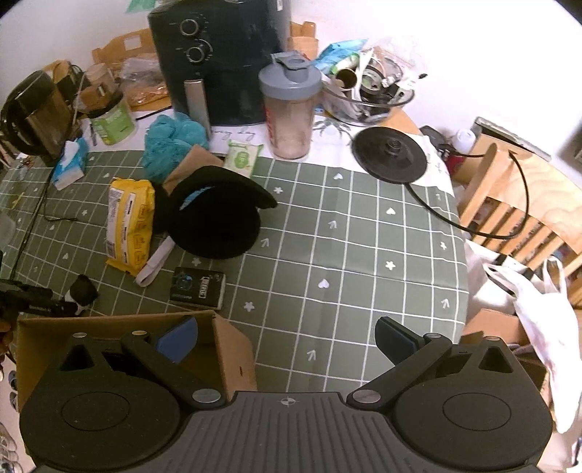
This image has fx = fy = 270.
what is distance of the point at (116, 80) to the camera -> Estimated at 57 centimeters.
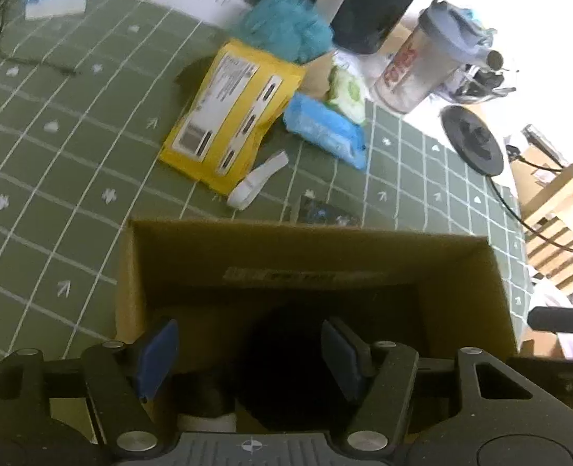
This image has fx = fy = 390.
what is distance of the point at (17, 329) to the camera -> Estimated at 25 centimeters.
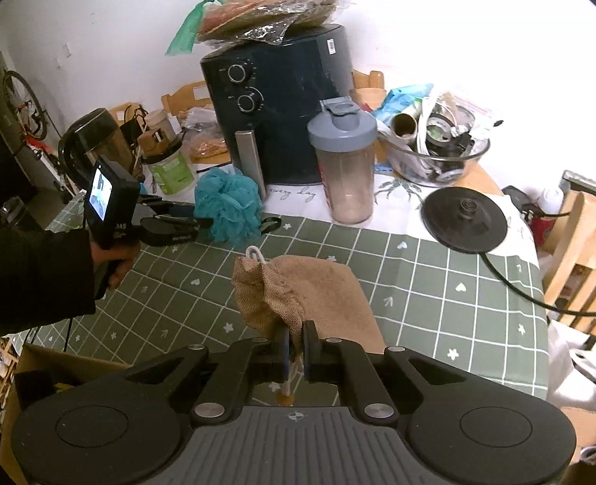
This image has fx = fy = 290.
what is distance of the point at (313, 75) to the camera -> Estimated at 38 centimeters.
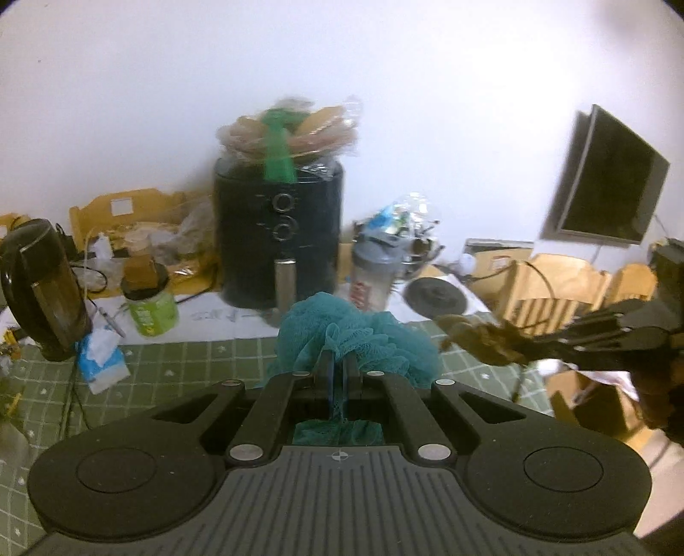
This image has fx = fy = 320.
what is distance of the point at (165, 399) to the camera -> Estimated at 42 centimeters.
